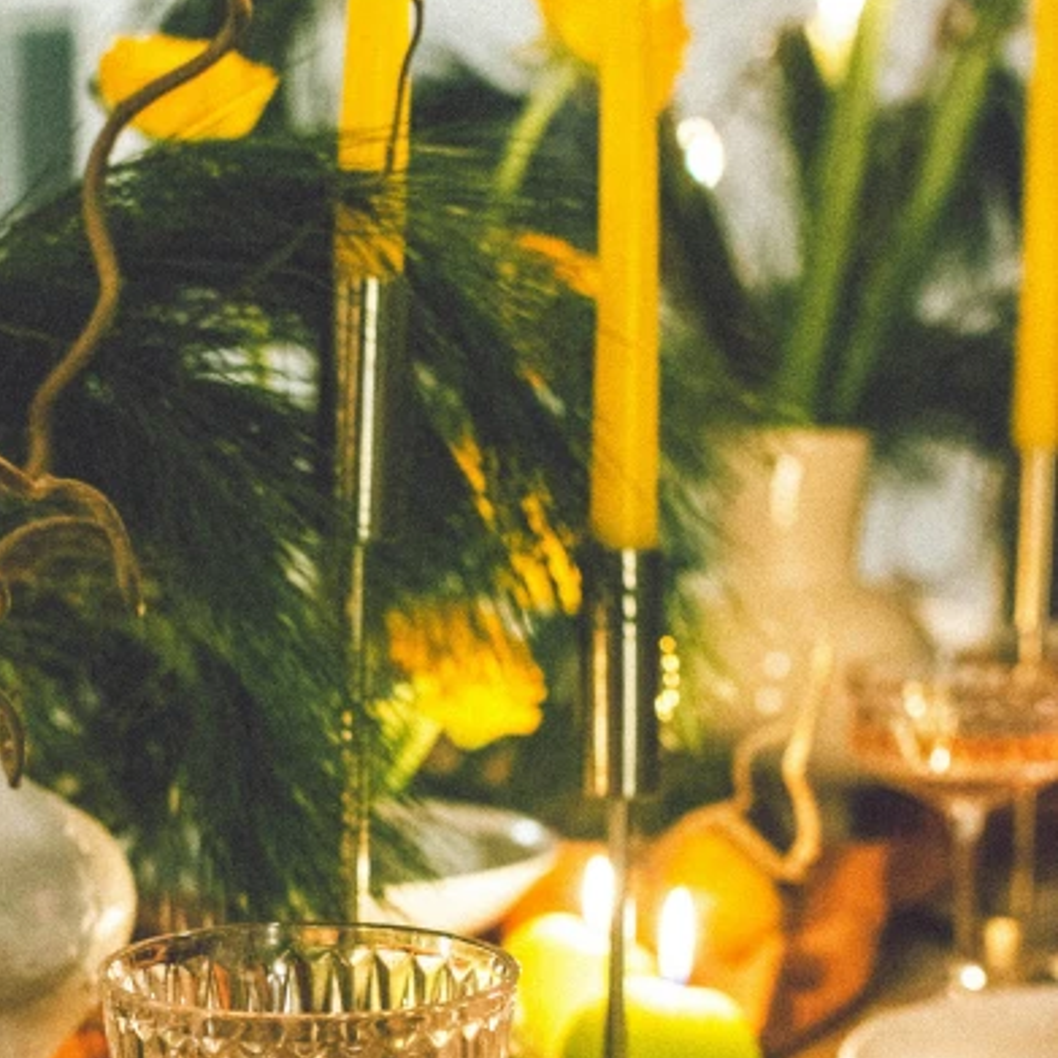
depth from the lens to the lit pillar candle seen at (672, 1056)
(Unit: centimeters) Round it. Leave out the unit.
121
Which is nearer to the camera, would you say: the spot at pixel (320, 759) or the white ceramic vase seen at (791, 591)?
spot at pixel (320, 759)
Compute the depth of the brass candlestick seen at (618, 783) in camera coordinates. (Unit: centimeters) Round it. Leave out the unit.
115
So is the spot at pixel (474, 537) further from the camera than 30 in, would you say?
yes
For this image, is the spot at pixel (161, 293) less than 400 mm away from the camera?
no
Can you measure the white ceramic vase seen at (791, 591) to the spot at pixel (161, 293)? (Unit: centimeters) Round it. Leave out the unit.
51
